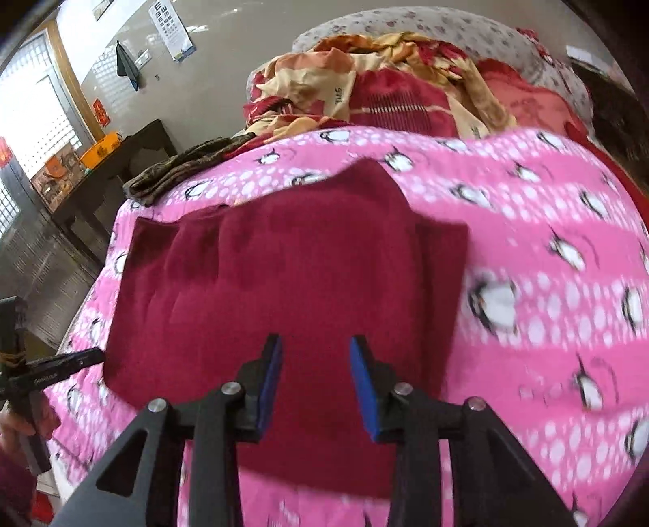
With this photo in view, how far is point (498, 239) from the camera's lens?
0.579 ft

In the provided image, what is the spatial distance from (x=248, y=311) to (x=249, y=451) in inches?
4.65

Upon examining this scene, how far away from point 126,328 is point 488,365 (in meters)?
0.392

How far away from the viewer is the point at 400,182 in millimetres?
261

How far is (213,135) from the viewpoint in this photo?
1.303 meters

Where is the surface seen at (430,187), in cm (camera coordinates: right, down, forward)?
(13.1, -10.0, 24.3)

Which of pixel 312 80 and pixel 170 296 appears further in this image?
pixel 312 80

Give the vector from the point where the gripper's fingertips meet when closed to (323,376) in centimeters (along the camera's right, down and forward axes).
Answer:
(0.6, 3.2, 3.4)

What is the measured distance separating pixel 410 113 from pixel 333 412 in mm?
629

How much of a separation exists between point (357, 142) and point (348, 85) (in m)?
0.314

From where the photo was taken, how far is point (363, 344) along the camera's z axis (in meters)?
0.107

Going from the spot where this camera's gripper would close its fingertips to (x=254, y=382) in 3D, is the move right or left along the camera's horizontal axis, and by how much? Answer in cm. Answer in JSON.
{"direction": "left", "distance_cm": 2.2}

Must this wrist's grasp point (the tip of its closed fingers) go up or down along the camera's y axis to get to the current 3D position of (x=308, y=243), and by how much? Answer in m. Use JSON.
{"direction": "up", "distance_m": 0.064}

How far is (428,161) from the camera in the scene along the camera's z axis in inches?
10.90

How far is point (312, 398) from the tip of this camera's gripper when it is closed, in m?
0.057

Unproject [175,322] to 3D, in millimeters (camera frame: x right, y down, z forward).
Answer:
(-150, 49, 238)

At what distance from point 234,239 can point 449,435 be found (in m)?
0.231

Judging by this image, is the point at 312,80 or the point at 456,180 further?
the point at 312,80

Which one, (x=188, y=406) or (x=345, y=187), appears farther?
(x=345, y=187)

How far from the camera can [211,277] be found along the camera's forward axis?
0.248 metres

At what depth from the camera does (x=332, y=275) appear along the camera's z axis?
0.603 feet

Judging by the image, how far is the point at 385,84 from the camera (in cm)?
46.7

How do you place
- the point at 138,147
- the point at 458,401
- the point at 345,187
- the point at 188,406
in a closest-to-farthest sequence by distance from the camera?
the point at 188,406
the point at 458,401
the point at 345,187
the point at 138,147

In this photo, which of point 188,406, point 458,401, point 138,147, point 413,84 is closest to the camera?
point 188,406

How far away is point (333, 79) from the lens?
18.91 inches

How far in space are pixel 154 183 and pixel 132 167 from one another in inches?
81.68

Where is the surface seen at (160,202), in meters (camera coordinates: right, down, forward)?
(-0.267, -0.130, 0.359)
